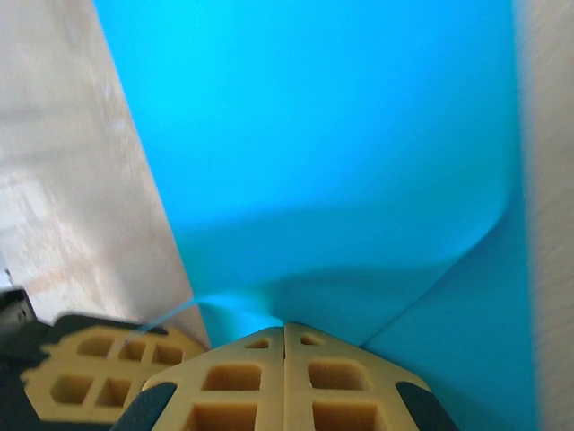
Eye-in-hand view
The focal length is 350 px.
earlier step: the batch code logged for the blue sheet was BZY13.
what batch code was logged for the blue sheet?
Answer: the batch code logged was BZY13.
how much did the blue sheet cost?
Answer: can't tell from the photo
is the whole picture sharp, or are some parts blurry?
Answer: some parts are blurry, like the surface along the right edge.
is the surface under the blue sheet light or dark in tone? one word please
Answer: light
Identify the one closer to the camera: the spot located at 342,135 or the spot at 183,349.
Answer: the spot located at 342,135
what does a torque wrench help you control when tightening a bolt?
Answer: how much torque is applied
